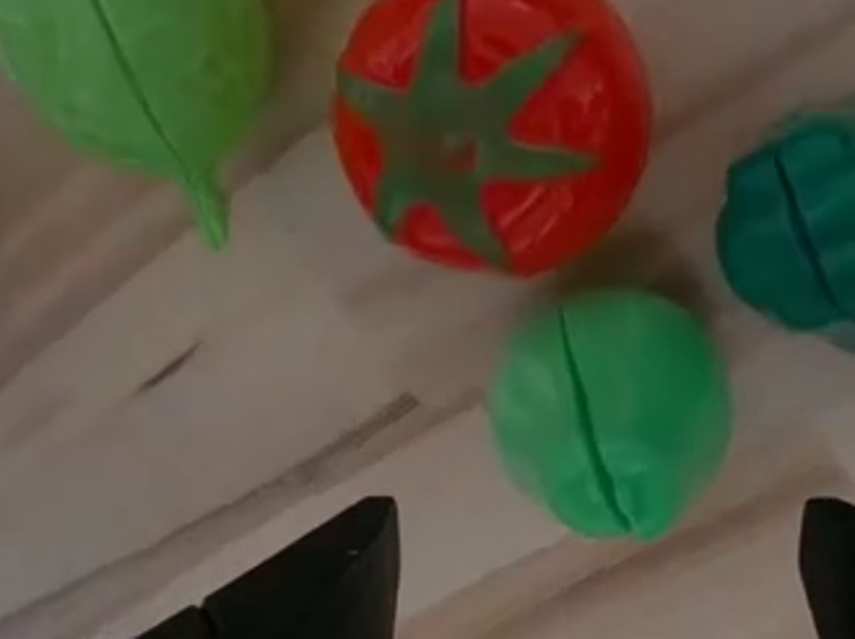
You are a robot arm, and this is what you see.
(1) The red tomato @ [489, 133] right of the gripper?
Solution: no
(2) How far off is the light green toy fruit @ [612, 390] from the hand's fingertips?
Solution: 4.2 cm
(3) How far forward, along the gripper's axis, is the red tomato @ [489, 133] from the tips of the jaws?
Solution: 3.7 cm
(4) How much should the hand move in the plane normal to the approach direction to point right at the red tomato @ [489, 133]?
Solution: 1.6 cm to the left and 5.0 cm up
